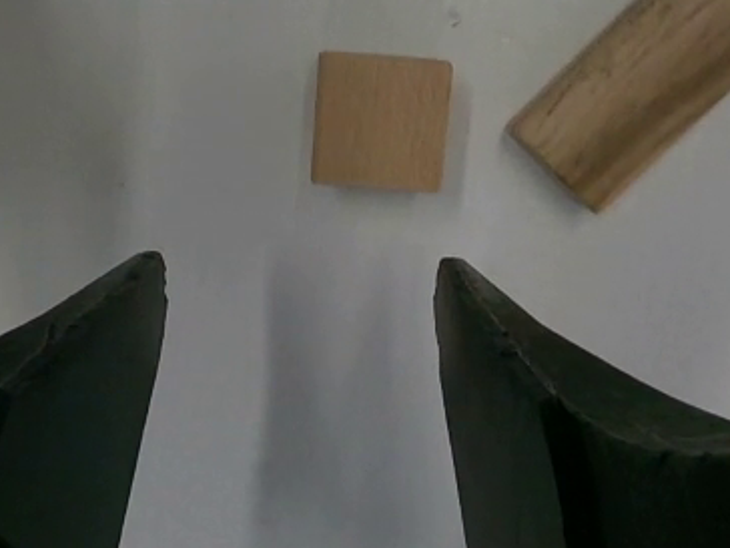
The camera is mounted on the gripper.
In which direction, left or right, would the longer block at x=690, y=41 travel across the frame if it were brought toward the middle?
left
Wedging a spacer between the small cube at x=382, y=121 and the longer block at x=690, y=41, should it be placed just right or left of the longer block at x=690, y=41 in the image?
left
